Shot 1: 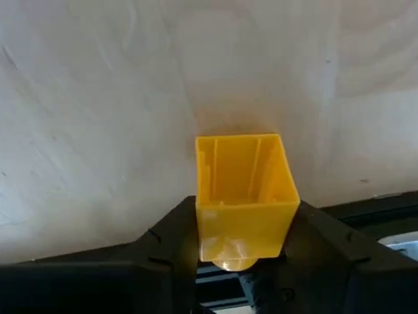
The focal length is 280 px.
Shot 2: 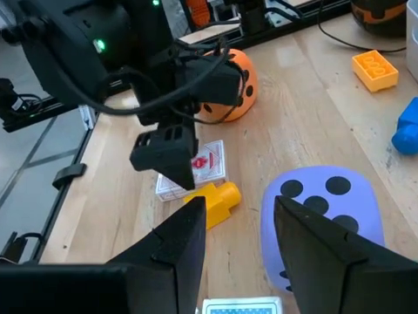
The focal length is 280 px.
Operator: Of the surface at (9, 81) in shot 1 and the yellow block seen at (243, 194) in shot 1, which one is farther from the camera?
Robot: yellow block seen at (243, 194) in shot 1
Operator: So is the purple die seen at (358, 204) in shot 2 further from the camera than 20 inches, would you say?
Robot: No.
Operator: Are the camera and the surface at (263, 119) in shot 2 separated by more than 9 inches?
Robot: Yes.
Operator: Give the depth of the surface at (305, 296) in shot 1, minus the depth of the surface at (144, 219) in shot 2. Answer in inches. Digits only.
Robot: -10.5
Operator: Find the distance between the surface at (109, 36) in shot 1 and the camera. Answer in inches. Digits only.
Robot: 3.0
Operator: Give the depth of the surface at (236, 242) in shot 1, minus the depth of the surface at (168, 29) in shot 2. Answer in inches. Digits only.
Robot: -6.4
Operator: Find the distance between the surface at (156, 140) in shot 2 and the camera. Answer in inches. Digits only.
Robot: 9.6
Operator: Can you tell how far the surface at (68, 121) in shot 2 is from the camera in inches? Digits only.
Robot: 99.7
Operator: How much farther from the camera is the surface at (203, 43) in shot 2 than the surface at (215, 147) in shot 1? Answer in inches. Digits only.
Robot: 19.9
